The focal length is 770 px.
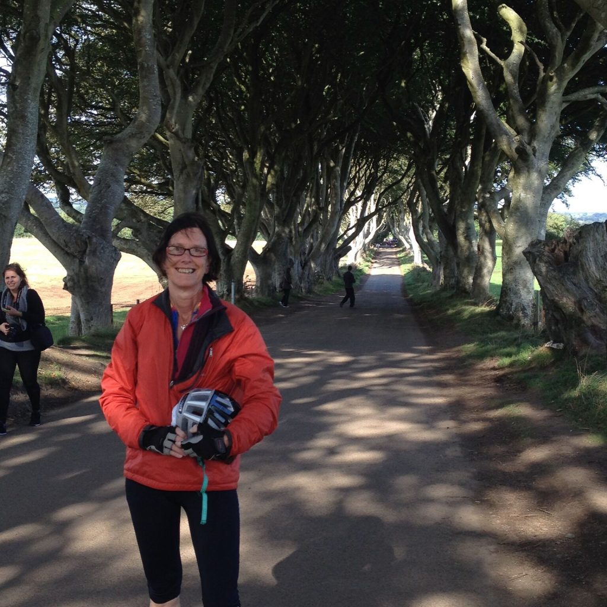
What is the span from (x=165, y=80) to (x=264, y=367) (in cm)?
1404

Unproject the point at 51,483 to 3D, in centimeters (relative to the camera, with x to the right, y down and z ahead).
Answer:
(-206, 147, 629)

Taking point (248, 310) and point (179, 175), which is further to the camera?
point (248, 310)

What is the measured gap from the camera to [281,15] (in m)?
20.9

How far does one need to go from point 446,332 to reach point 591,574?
14.0 metres

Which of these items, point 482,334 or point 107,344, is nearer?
point 107,344

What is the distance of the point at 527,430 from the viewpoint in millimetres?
7812

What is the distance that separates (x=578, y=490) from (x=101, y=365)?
783 cm

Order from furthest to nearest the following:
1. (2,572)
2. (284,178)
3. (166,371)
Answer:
(284,178), (2,572), (166,371)

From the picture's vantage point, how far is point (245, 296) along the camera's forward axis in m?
27.5

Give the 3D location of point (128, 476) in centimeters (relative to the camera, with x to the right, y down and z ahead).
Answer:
(-69, 69, 306)

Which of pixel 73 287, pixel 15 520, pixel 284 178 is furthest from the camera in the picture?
pixel 284 178

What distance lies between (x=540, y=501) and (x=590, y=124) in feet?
63.1

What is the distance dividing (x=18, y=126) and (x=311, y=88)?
14850 mm

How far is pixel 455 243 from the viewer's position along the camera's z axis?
24469 mm

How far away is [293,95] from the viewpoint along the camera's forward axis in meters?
22.6

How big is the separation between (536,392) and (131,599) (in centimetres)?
664

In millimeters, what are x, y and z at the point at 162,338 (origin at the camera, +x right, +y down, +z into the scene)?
(-566, 139, 3086)

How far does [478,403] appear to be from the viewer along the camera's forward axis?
32.0ft

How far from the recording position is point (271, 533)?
5.25 m

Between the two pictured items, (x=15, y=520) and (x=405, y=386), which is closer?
(x=15, y=520)

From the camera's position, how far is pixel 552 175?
108 ft

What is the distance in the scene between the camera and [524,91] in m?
21.4
